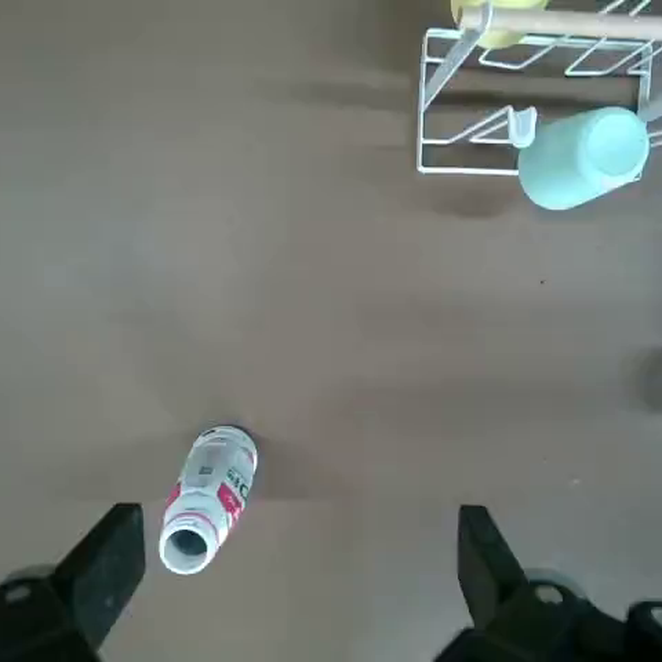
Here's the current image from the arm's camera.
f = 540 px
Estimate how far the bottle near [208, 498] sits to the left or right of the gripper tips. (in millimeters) 89 mm to the left, approximately.
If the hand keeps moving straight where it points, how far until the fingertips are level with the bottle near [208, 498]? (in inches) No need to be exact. About 9 in.
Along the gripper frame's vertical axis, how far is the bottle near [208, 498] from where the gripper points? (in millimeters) It's 100 mm down in the gripper's frame.
